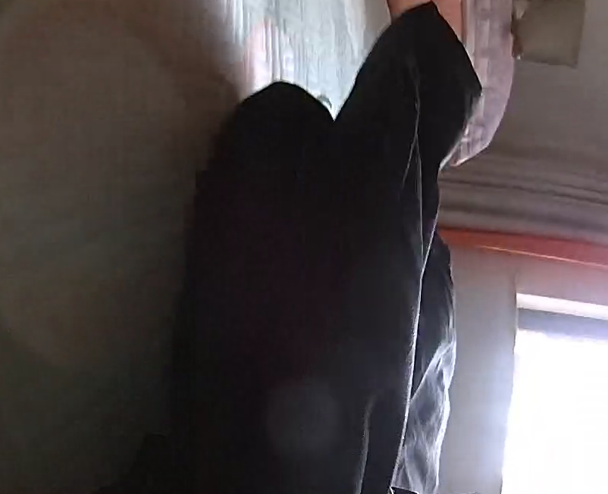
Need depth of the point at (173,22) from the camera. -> Maybe 12.7 centimetres.
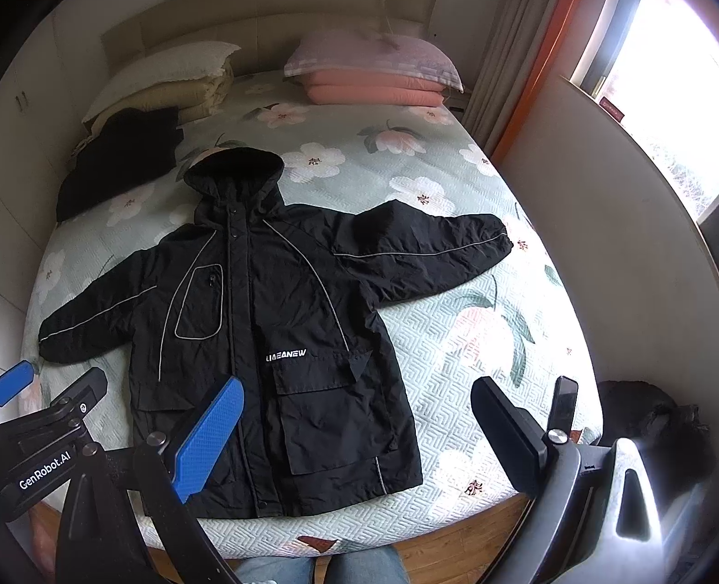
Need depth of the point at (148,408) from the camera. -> Maybe 39.4 centimetres.
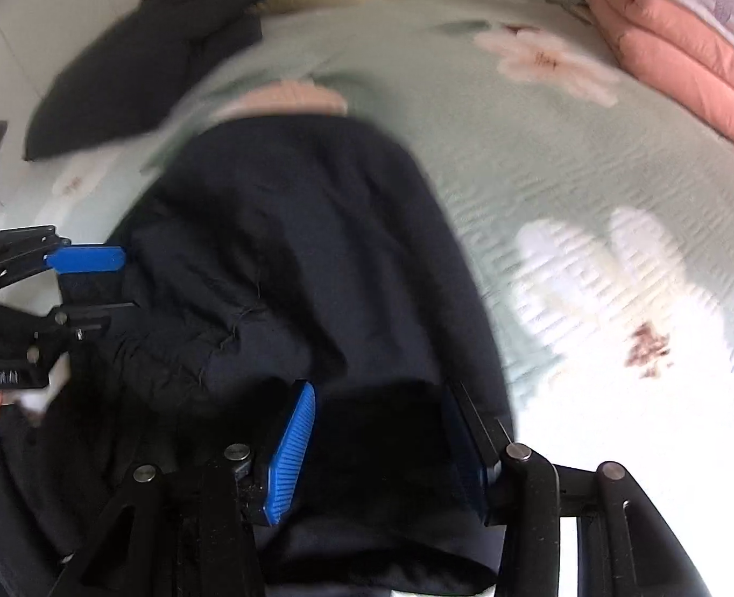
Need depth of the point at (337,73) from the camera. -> Maybe 30.7 centimetres.
